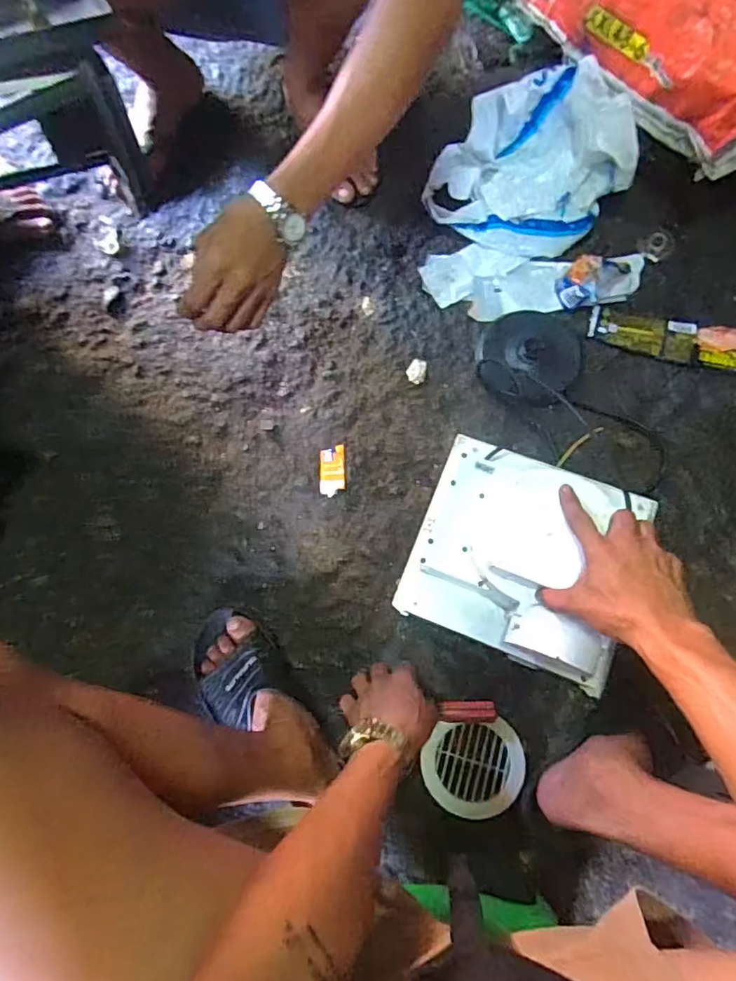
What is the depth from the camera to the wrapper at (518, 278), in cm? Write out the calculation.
Edges: (419, 276), (638, 289)
Actual size parallel to the image plane: about 32.4 cm
Size in pixels = sqrt((638 - 419)^2 + (289 - 276)^2) = 219 px
Focal length: about 560 px
Depth = focal length * actual size / size in pixels = 560 * 32.4 / 219 = 82.8 cm
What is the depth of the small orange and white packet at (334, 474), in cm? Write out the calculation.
Edges: (332, 447), (332, 497)
Actual size parallel to the image plane: about 7.1 cm
Size in pixels = 497 - 447 = 50 px
Depth = focal length * actual size / size in pixels = 560 * 7.1 / 50 = 79.5 cm
